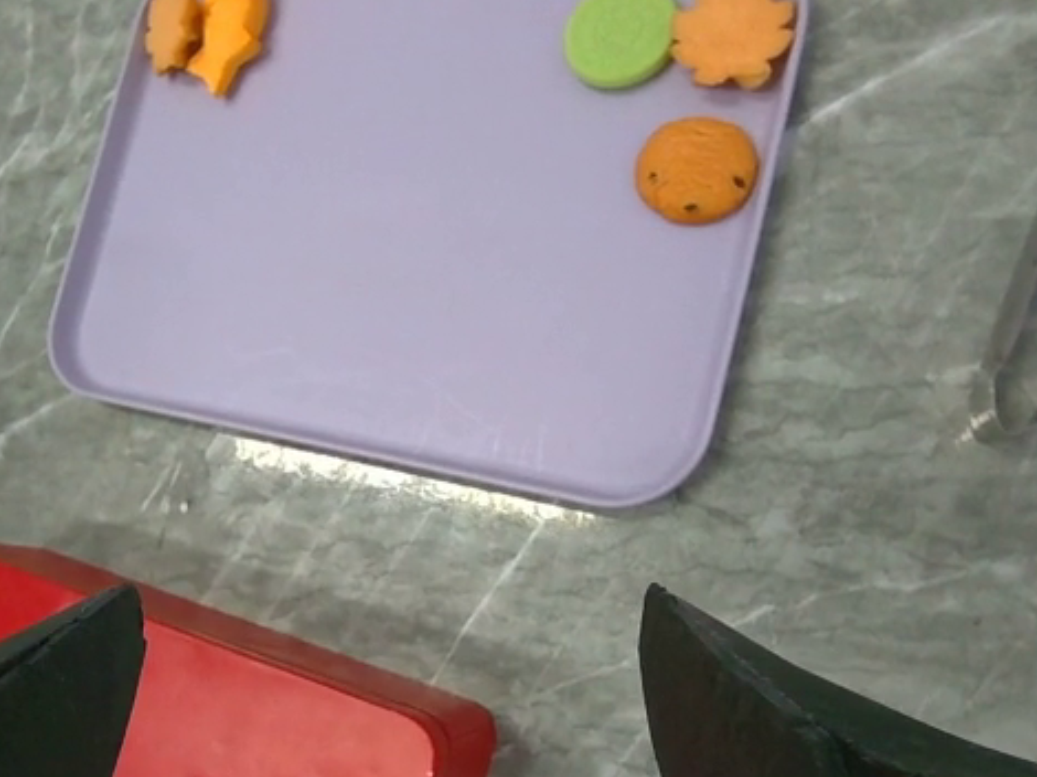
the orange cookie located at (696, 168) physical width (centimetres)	4
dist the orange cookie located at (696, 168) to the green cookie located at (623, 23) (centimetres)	7
